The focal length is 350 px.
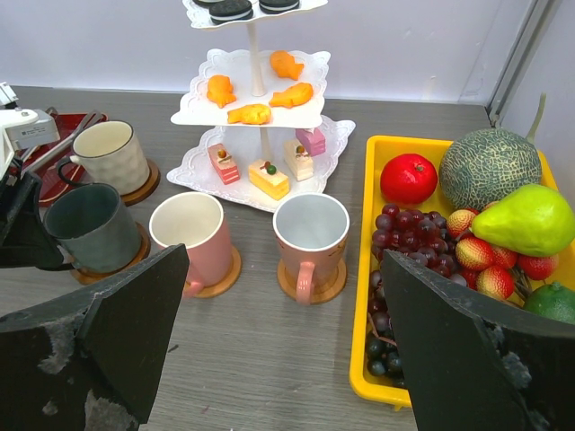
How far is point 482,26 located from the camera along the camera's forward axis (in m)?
0.611

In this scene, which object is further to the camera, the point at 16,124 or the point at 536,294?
the point at 536,294

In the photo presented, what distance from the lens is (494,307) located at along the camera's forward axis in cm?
8.4

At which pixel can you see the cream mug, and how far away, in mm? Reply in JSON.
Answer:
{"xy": [108, 154], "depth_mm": 487}

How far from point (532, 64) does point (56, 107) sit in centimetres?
92.9

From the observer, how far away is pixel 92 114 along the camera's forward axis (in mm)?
652

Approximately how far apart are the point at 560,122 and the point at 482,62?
0.713 feet

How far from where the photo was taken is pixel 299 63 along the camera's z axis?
0.524 metres

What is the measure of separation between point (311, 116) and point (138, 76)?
1.734 feet

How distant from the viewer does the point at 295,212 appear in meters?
0.410

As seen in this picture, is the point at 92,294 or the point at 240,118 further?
the point at 240,118

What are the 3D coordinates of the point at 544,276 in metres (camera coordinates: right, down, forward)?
(0.276, 0.066, 0.376)

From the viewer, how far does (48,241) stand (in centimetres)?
38.5

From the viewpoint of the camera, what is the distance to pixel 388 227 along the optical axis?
39.0cm

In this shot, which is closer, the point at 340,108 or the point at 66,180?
the point at 66,180

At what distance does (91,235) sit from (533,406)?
0.430 m

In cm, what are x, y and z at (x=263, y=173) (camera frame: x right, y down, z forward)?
(-3.8, -6.2, 53.0)

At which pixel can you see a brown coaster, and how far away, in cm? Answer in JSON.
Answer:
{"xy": [143, 248], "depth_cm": 48.7}

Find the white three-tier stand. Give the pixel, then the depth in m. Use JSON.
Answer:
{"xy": [198, 162], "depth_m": 0.592}

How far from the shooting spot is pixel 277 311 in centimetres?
42.7
